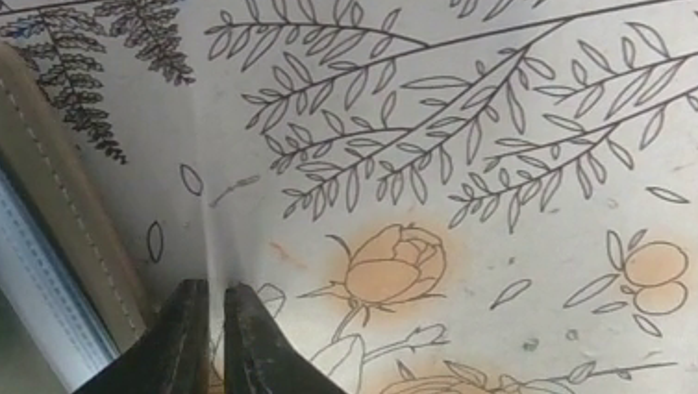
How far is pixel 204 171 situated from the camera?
0.135 metres

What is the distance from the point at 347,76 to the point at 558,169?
1.50 inches

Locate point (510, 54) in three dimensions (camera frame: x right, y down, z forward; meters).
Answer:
(0.024, -0.022, 0.127)

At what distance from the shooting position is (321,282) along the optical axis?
14.8 cm

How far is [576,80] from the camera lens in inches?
5.09

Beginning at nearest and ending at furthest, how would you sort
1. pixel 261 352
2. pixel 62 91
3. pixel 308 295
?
pixel 261 352, pixel 62 91, pixel 308 295

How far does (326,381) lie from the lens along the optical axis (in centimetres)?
9.7

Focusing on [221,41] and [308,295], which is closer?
[221,41]

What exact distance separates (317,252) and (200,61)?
41 mm

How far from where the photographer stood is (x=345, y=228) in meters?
0.142

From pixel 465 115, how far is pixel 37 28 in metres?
0.069

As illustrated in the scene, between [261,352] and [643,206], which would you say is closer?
[261,352]

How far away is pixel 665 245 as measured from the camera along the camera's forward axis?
14.6cm

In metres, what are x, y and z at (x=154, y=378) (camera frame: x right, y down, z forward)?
(-0.024, 0.022, 0.094)

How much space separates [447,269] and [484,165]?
0.070ft

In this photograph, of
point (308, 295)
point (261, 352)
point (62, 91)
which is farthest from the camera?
point (308, 295)

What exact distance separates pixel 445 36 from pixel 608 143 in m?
0.032

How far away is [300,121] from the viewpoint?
0.131m

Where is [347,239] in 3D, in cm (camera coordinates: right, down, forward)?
(-0.1, 0.8, 14.3)

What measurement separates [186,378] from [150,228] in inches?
1.52

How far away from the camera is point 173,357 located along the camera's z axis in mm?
105

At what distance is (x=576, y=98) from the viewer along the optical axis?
0.131m

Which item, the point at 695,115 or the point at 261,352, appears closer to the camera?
the point at 261,352
